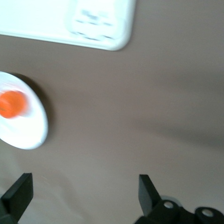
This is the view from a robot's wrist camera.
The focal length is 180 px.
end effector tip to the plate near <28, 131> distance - 39.6 centimeters.
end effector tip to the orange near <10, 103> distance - 34.7 centimeters.
